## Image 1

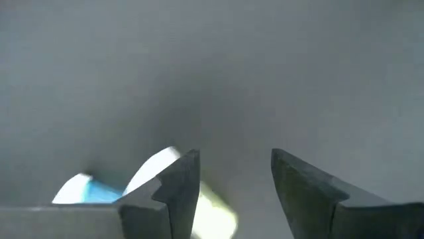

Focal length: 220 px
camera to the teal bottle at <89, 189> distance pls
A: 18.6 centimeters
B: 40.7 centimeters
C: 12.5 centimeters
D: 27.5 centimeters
C
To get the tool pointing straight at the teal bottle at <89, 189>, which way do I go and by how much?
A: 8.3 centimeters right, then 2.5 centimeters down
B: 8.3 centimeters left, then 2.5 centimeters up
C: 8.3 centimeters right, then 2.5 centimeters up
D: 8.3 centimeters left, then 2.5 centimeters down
D
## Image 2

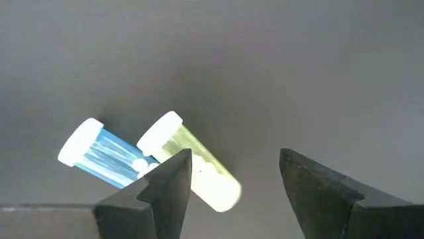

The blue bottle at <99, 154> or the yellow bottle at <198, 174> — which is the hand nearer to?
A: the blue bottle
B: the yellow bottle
B
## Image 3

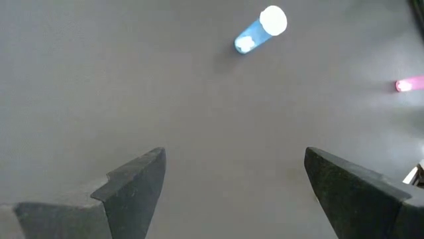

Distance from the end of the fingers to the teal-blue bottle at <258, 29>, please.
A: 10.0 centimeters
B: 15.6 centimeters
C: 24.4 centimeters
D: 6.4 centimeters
B
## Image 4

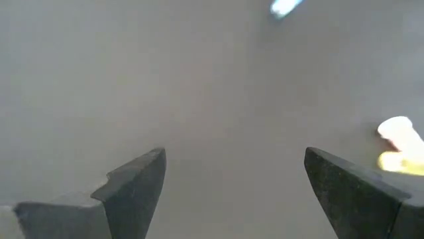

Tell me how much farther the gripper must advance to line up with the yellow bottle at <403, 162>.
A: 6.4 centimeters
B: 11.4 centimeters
B
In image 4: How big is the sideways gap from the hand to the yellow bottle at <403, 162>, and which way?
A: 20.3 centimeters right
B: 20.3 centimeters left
A
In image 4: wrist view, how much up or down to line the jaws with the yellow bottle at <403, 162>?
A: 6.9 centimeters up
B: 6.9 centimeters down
B
